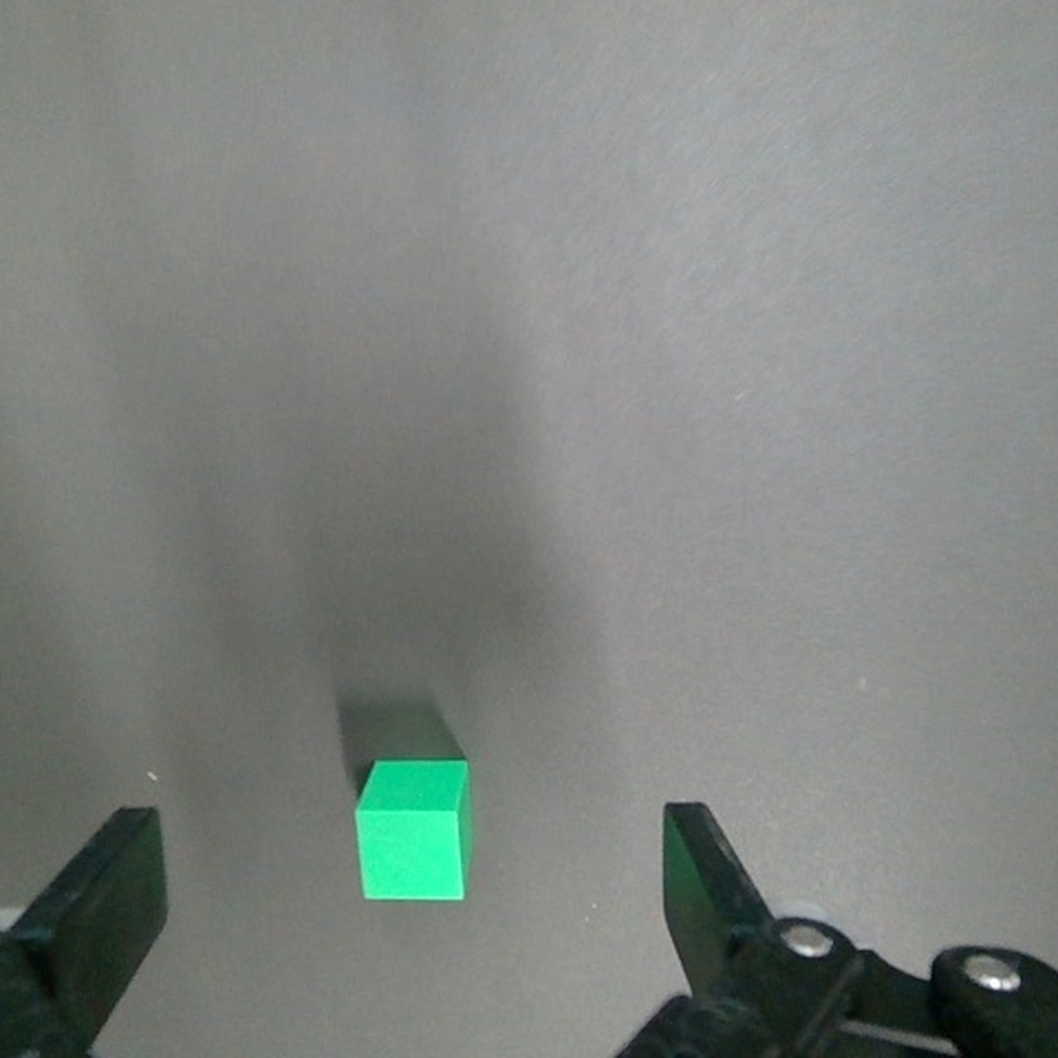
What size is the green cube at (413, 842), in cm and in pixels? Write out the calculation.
Actual span ≈ 4.6 cm
Opposite edges: (413, 761), (413, 898)
Span in the image = 898 - 761 = 137 px
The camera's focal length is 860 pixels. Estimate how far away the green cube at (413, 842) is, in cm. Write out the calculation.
Distance from the camera = focal length · actual span / span in the image = 860 · 4.6 / 137 = 28.9 cm
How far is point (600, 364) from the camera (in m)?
0.276
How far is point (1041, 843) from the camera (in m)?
0.302
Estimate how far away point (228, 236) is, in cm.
27.7
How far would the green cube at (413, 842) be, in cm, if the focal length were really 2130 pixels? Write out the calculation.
Distance from the camera = focal length · actual span / span in the image = 2130 · 4.6 / 137 = 71.5 cm
